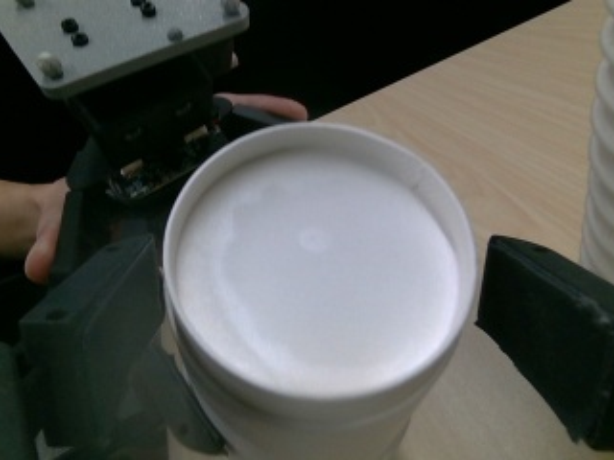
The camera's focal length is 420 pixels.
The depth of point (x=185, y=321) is 73 mm.
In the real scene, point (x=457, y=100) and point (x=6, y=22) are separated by 393 mm, point to point.
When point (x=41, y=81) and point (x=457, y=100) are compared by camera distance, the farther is point (x=457, y=100).
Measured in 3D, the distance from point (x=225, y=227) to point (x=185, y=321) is 22 mm.
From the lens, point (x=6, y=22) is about 118 mm away.
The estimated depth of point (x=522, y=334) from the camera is 83 mm.
